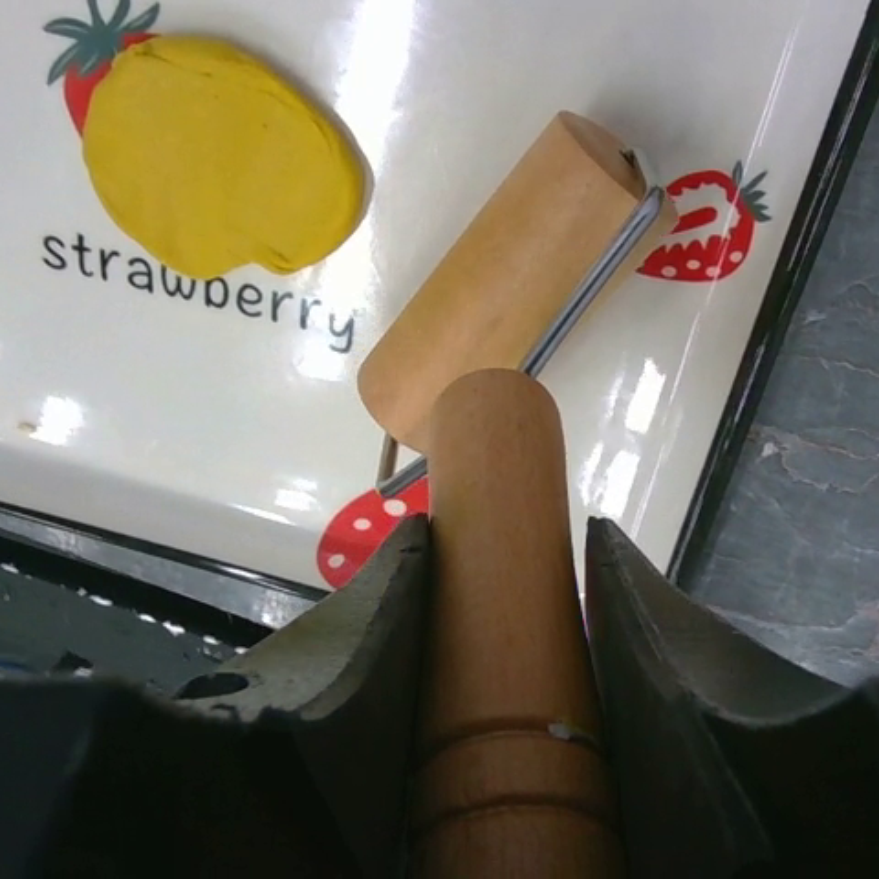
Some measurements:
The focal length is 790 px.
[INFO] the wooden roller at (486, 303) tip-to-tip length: 95 millimetres
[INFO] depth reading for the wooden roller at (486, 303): 192 millimetres
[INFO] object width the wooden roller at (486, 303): 30 millimetres
